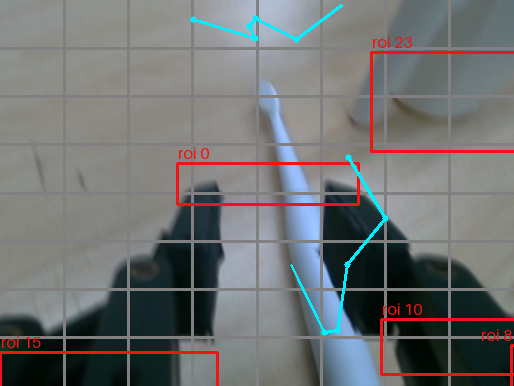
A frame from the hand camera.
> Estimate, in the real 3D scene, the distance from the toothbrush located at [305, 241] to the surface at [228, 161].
Measured in 3D, the distance from the toothbrush located at [305, 241] to the surface at [228, 161] is 2.8 in.
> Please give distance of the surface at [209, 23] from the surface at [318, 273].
The actual distance between the surface at [209, 23] and the surface at [318, 273] is close to 8.1 in.
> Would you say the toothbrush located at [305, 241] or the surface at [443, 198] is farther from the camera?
As for the toothbrush located at [305, 241] and the surface at [443, 198], the farther away is the surface at [443, 198].
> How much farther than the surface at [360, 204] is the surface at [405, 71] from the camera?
Along the optical axis, the surface at [405, 71] is offset behind the surface at [360, 204] by 3.9 in.
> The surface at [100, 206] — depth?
The distance between the lens and the surface at [100, 206] is 7.5 in.
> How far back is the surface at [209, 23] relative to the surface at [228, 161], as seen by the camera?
Subtracting the depth of the surface at [228, 161] from that of the surface at [209, 23] gives 2.0 in.
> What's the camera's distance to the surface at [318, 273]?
The estimated depth of the surface at [318, 273] from the camera is 6.6 in.
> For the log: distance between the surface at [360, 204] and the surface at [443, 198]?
The straight-line distance between the surface at [360, 204] and the surface at [443, 198] is 6.2 in.
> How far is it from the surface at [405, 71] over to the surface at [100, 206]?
The vector from the surface at [405, 71] to the surface at [100, 206] has a length of 7.1 in.
